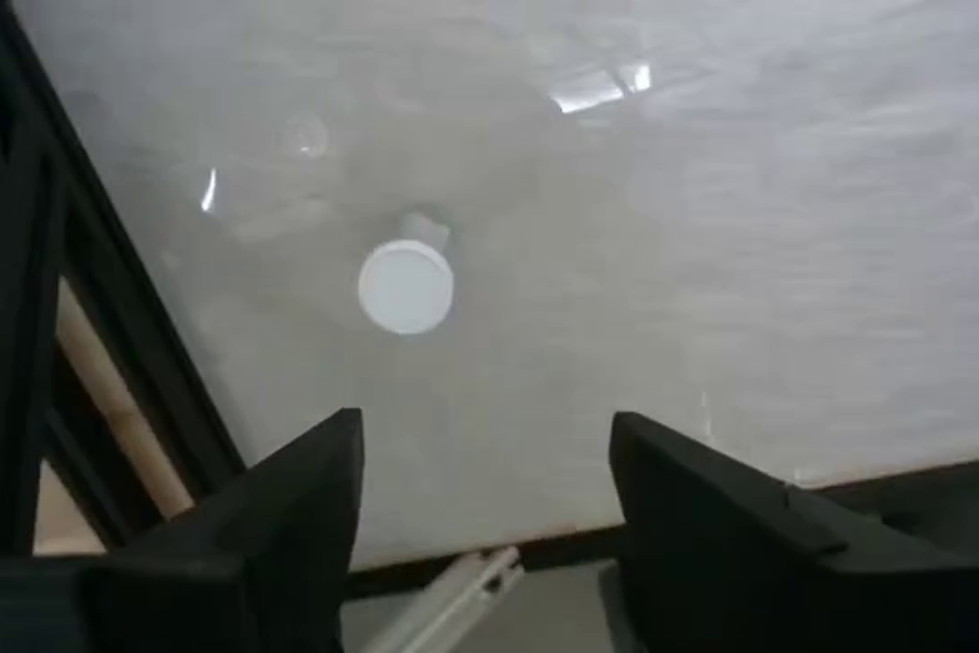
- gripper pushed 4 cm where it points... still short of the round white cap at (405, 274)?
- Yes.
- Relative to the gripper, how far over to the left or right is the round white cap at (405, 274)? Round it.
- Left by 2 cm.
